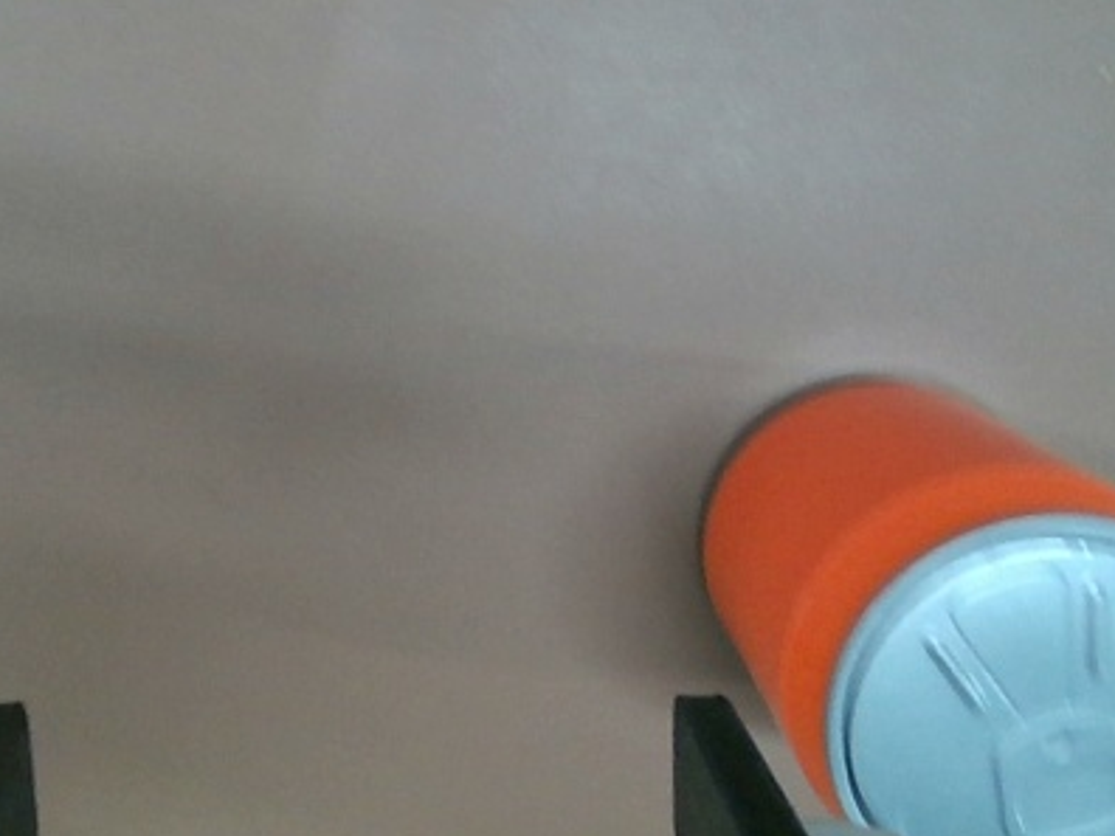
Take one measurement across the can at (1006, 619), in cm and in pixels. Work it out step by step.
Actual span: about 16.4 cm
Opposite edges: (864, 822), (1105, 480)
Span in pixels = sqrt((1105 - 864)^2 + (822 - 480)^2) = 418 px
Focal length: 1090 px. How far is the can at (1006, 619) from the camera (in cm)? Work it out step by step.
Distance = focal length * actual span / span in pixels = 1090 * 16.4 / 418 = 42.8 cm
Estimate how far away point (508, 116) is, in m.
0.59
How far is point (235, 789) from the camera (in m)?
0.66
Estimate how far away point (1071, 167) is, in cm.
57.1
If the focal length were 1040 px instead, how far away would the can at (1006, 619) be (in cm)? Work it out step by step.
Distance = focal length * actual span / span in pixels = 1040 * 16.4 / 418 = 40.8 cm
